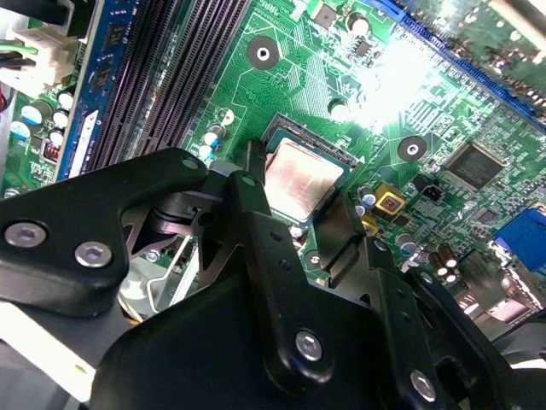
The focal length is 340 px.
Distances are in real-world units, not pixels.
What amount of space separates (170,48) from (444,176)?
128 millimetres

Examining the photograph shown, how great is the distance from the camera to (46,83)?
11.6cm

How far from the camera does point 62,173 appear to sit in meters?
0.126

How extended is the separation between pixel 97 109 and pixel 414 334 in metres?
0.128

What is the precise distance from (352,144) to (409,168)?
2.9cm

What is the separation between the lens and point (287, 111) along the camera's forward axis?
14.0 centimetres

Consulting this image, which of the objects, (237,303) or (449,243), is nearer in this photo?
(237,303)

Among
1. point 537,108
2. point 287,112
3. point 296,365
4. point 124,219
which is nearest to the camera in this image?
point 296,365

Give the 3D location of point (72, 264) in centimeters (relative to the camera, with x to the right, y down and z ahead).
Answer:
(-3.8, 1.2, 6.3)

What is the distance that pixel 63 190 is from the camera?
0.077 m

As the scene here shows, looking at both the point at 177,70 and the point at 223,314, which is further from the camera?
the point at 177,70

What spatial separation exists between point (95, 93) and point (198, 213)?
0.183 feet

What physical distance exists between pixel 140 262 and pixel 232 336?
14.8cm

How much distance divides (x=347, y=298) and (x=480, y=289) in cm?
10.6

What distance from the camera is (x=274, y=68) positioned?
0.131m

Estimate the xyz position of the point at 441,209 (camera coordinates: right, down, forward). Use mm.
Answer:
(82, 4, 163)

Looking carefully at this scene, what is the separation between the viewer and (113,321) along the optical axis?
67 millimetres

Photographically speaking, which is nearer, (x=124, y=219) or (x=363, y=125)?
(x=124, y=219)

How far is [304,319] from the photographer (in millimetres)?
70

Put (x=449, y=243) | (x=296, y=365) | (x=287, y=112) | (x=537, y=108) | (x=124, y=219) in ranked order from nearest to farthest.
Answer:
(x=296, y=365) → (x=124, y=219) → (x=537, y=108) → (x=287, y=112) → (x=449, y=243)

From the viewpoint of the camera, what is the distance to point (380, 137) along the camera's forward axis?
0.144 meters

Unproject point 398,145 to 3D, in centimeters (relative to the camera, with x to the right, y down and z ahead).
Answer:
(5.5, -2.4, 14.6)

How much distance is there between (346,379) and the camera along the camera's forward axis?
0.231 ft
